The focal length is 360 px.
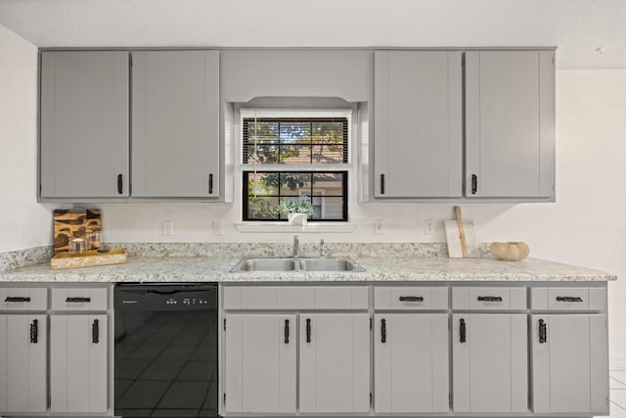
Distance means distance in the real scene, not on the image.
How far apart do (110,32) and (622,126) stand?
3.83 metres

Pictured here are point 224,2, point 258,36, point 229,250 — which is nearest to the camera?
point 224,2

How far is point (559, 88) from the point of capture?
2.91m

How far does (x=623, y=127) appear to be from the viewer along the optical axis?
2896 mm

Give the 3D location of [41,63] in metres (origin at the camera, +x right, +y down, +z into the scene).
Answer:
(-1.86, -1.00, 2.49)

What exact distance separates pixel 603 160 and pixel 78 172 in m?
3.95

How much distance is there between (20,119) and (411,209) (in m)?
2.81

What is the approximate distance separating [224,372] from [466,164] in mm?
2056

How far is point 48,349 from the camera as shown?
6.98 ft

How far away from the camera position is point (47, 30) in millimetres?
2279

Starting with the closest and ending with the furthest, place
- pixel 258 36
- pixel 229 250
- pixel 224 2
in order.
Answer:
1. pixel 224 2
2. pixel 258 36
3. pixel 229 250

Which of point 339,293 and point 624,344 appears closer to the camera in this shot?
point 339,293

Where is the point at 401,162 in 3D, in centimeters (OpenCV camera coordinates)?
(61, -32, 250)

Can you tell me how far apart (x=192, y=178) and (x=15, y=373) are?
152 cm

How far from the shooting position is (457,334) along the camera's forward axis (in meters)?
2.17

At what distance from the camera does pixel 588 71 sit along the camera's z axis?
2904 millimetres

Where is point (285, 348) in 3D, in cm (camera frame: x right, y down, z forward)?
(-16, 82, 215)

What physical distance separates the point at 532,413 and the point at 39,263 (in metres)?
3.32

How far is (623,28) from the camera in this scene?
2.23 meters

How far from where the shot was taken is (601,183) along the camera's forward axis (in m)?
2.91

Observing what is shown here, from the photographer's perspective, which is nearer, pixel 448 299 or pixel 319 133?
pixel 448 299

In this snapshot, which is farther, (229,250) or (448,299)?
(229,250)

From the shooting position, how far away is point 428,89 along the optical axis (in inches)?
98.7
